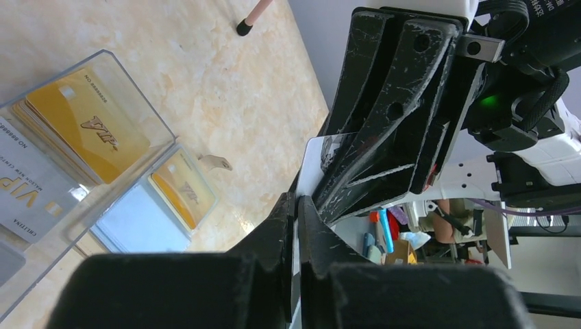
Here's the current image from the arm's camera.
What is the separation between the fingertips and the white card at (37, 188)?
~216 millimeters.
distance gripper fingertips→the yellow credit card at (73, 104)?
~206 millimeters.
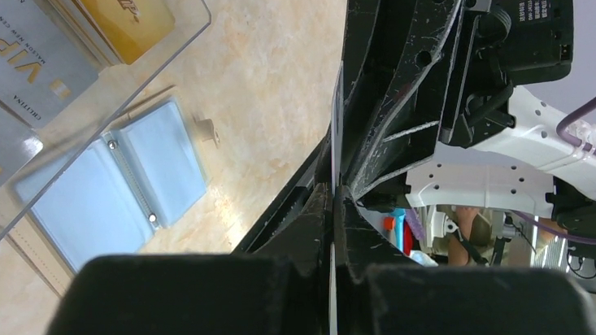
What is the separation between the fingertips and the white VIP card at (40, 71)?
~199 millimeters.
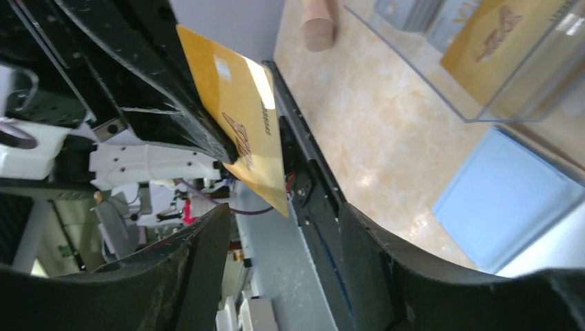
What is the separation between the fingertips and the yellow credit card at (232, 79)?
~68 millimeters.
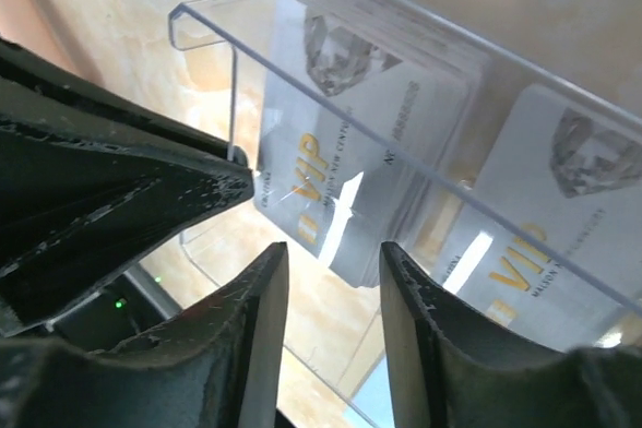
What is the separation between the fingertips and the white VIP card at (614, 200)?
~80 millimeters.
